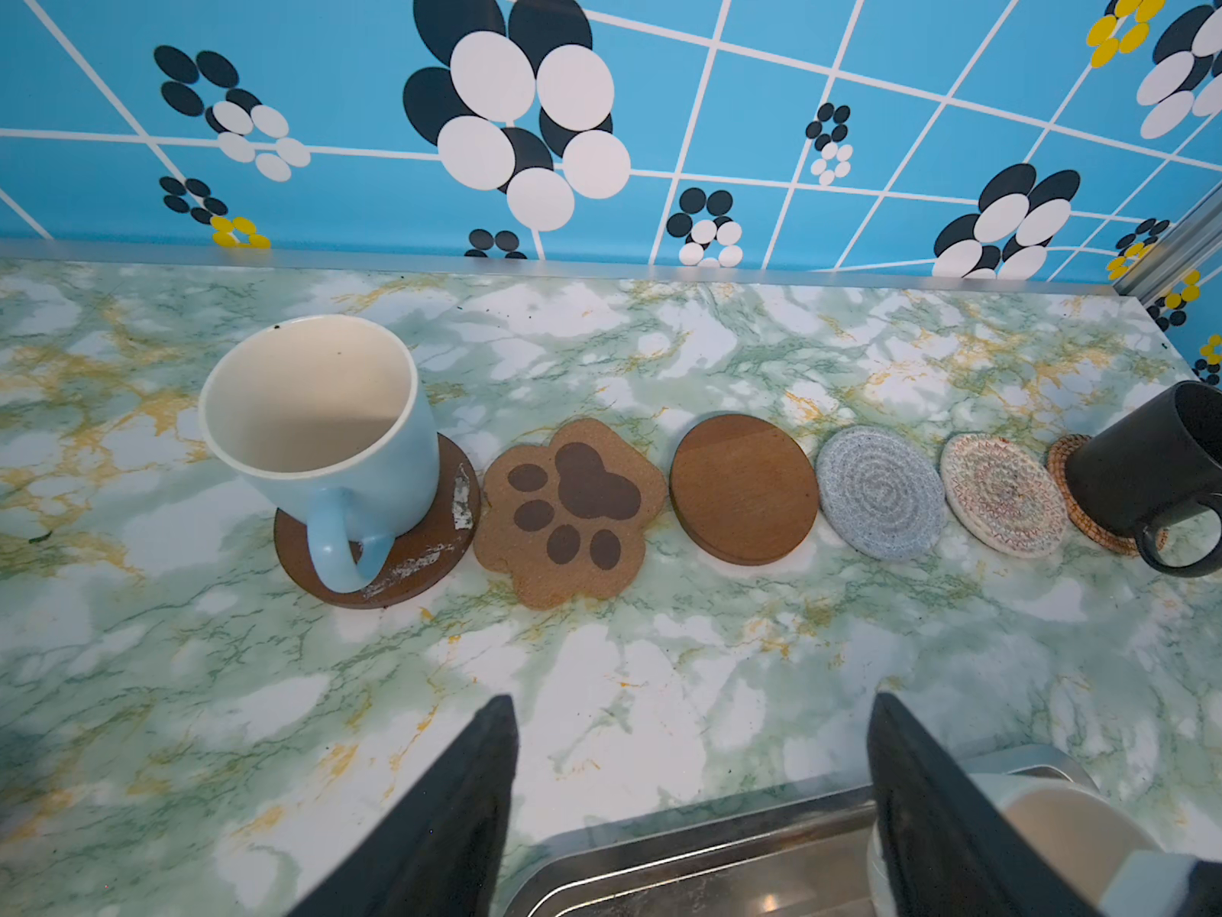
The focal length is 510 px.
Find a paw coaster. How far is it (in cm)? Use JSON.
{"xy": [560, 516], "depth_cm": 34.3}
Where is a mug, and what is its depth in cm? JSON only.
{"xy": [321, 428], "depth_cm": 28.3}
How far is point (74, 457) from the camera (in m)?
0.315
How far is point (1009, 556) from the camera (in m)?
0.398
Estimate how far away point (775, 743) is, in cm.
30.3
